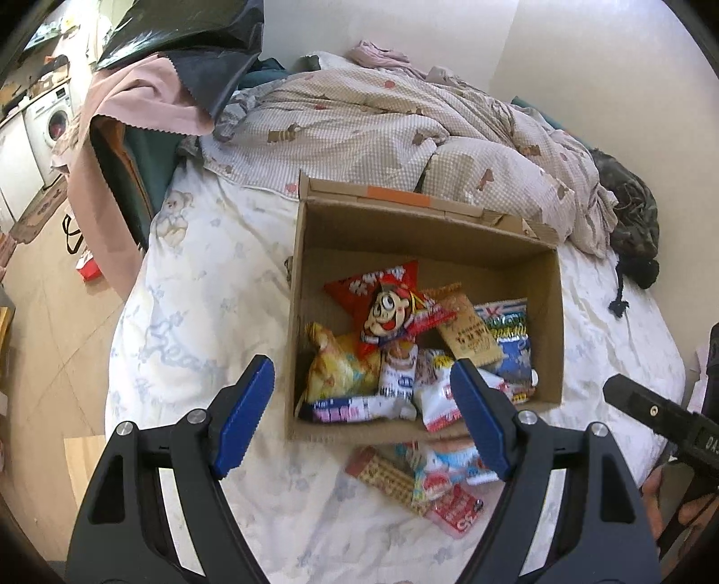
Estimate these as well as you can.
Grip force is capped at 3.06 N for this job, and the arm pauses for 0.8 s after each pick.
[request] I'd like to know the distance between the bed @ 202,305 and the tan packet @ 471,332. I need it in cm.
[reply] Best guess: 31.3 centimeters.
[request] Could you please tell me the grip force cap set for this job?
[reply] The grip force is capped at 3.06 N.
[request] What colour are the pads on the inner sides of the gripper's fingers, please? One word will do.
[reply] Blue
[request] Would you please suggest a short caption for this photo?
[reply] Gripper above a box of snacks
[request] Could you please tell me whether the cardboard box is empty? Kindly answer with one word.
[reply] No
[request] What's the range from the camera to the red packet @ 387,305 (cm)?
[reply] Looks like 24.4 centimeters.
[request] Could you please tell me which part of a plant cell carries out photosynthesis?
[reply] The chloroplast
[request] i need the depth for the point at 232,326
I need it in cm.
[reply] Estimated at 29.6 centimeters.
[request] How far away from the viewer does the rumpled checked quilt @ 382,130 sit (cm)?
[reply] 46.4 centimeters or so.
